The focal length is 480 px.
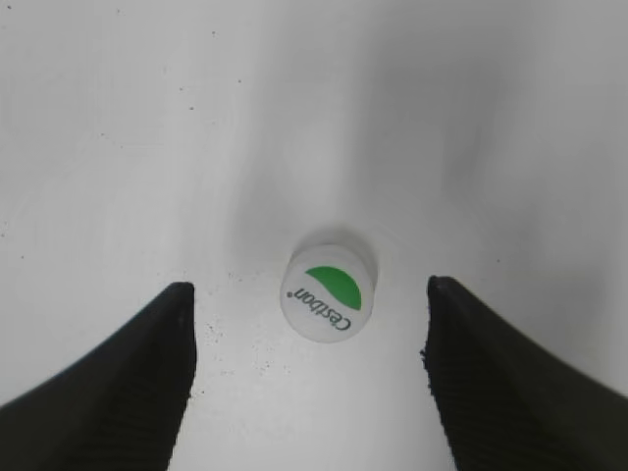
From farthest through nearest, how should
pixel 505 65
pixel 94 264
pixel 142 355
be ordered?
pixel 94 264 > pixel 505 65 > pixel 142 355

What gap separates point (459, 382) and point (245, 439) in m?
0.110

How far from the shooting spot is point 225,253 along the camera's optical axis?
0.167 metres

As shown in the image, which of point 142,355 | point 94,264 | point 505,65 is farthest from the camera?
point 94,264

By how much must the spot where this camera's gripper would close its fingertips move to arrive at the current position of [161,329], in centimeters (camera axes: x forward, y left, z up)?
(-2.5, 2.9, 0.3)

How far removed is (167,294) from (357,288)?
6.3cm

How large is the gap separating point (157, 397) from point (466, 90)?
12.1 centimetres

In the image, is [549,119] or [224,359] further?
[224,359]

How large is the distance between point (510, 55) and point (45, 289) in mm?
176

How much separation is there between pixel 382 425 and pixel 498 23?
0.455 ft

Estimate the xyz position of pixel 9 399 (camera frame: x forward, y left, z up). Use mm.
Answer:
(185, 117, -70)

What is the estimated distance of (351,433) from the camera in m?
0.174

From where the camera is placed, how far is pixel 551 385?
7.4 centimetres

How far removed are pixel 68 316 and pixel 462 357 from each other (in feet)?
0.475

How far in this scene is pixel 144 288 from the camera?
0.172 meters

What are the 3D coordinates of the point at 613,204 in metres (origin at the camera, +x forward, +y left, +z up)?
(0.152, -0.093, 0.004)

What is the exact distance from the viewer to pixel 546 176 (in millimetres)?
152

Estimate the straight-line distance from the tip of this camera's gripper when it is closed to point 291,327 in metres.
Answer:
0.037

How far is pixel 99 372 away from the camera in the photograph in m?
0.080

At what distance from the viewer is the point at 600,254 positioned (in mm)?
155

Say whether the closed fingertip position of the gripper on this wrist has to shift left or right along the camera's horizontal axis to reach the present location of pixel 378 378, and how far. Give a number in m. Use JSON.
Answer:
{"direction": "right", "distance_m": 0.023}

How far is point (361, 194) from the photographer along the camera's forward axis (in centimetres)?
15.8

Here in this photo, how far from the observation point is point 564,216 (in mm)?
154

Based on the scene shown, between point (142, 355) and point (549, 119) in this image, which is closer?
point (142, 355)

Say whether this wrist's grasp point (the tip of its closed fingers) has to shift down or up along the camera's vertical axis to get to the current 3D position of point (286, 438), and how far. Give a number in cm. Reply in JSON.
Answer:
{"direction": "down", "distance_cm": 5.6}

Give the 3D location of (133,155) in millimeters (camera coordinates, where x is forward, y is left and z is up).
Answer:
(164, 62, 21)

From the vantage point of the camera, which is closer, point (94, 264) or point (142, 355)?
point (142, 355)
